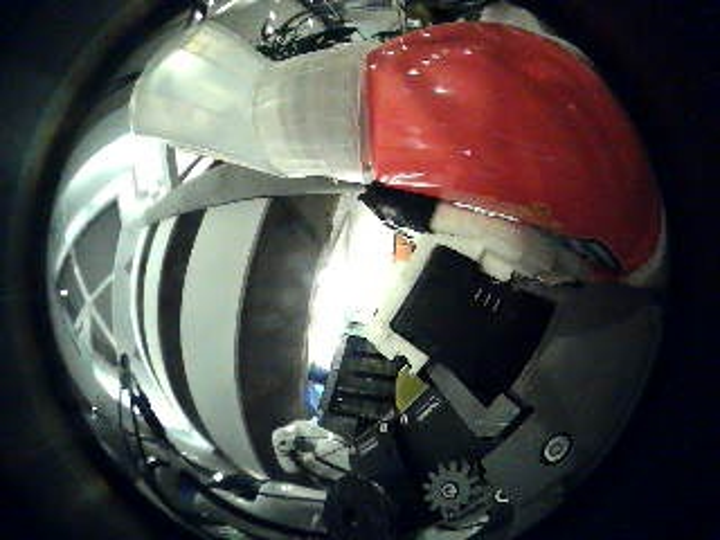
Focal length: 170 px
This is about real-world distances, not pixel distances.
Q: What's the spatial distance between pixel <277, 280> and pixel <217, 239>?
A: I get 0.99 meters.
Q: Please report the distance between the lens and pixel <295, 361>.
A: Around 2.74 meters.
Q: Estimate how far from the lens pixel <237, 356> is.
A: Pixel <237, 356> sits about 1.53 meters away.
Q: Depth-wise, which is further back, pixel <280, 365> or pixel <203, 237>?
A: It would be pixel <280, 365>.
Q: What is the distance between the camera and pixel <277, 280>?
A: Depth: 2.17 meters.
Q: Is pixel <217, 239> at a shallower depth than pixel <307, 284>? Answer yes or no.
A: Yes
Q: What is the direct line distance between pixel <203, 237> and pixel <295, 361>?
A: ~2.52 meters
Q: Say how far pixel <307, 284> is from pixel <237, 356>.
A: About 1.59 meters, straight-line.
